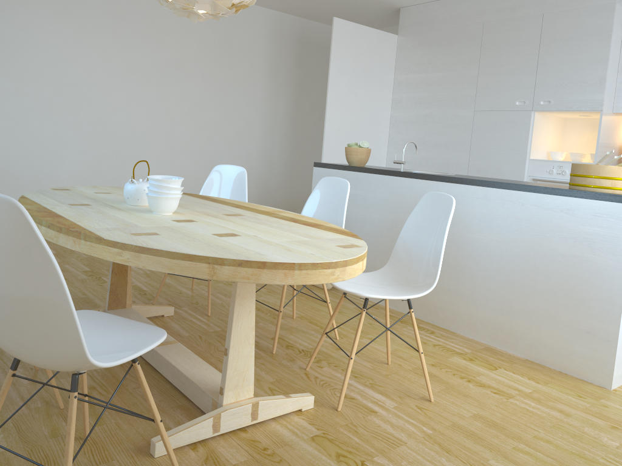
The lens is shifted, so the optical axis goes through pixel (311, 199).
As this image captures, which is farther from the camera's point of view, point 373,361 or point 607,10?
point 607,10

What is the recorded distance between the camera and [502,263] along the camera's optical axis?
3065mm

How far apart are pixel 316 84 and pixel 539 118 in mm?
3106

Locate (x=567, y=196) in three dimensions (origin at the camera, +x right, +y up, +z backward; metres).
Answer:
(1.32, 0.01, -2.78)

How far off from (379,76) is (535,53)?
1694 mm

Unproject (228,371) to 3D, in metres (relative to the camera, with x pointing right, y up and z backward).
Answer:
(-0.30, -0.63, -1.96)

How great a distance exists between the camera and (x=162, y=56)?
5759 millimetres

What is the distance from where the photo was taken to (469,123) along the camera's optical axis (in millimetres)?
5326

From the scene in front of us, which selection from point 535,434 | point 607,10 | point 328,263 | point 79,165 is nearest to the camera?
point 328,263

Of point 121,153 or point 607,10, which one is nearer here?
point 607,10

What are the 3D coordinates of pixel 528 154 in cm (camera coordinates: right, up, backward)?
(197, 41, -487)

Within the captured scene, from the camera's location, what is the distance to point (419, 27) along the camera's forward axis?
581cm

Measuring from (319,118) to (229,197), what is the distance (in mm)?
3768

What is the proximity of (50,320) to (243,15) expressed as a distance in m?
5.62

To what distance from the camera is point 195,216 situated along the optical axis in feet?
7.49

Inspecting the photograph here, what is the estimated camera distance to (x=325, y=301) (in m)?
3.00

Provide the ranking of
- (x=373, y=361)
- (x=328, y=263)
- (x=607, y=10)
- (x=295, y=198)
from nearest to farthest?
(x=328, y=263) < (x=373, y=361) < (x=607, y=10) < (x=295, y=198)

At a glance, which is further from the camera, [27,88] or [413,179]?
[27,88]

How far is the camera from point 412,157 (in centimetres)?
588

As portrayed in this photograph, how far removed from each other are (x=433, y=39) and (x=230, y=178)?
3.11 m

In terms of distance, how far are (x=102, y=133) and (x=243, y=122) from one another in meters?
1.68

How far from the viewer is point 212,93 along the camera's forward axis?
618 centimetres

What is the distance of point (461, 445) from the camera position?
78.7 inches
